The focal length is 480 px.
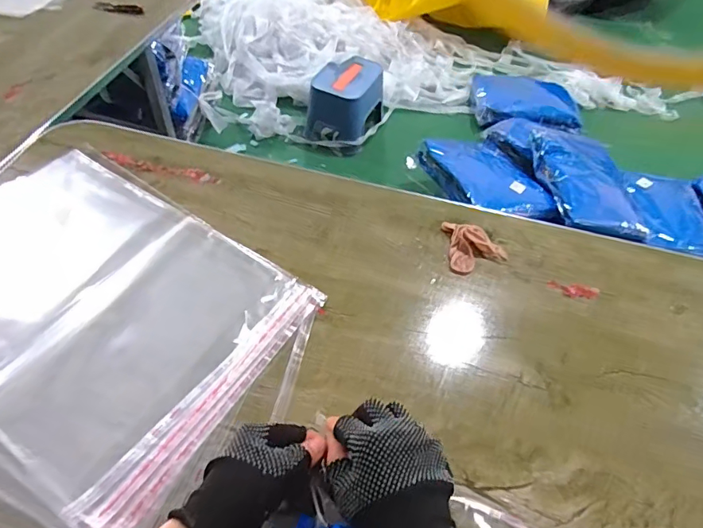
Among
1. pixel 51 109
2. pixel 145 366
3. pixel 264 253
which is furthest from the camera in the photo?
pixel 51 109

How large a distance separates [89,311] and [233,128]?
1089mm

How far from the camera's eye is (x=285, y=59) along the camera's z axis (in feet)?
5.21

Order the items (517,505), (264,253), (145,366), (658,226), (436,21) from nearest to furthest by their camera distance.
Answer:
1. (517,505)
2. (145,366)
3. (264,253)
4. (658,226)
5. (436,21)

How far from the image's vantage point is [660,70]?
1.95 metres

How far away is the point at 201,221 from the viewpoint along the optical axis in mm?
622

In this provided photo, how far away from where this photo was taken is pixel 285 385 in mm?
492

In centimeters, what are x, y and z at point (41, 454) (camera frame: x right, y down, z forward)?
(-28.3, 17.4, 43.8)

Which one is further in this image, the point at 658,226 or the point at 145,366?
the point at 658,226

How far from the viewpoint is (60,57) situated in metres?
0.90

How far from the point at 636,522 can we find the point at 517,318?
0.22 m

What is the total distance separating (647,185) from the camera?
133.8 cm

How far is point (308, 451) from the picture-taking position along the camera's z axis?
387mm

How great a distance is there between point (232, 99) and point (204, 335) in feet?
4.11

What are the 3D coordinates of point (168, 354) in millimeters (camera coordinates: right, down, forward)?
(-189, 94, 498)

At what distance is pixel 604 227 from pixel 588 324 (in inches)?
26.89

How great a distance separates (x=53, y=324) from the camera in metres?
0.52

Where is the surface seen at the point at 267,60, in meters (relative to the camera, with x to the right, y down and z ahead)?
(-0.278, -0.676, 1.590)

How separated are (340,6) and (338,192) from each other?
4.406ft

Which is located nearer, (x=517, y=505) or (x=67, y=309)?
(x=517, y=505)

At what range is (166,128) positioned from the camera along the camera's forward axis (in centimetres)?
126.4

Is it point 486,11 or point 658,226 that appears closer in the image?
point 658,226

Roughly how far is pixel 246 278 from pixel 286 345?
99mm
